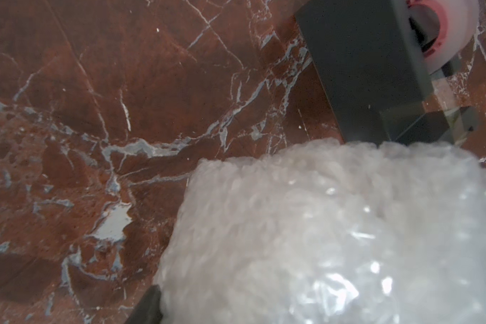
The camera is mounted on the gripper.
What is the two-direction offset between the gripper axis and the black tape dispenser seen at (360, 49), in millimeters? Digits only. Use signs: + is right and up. 91, 79
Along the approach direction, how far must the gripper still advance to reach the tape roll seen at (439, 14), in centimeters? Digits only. 7.8
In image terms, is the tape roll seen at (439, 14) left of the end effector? no
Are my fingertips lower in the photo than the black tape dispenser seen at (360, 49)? yes
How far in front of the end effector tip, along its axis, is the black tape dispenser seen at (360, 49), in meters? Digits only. 0.094
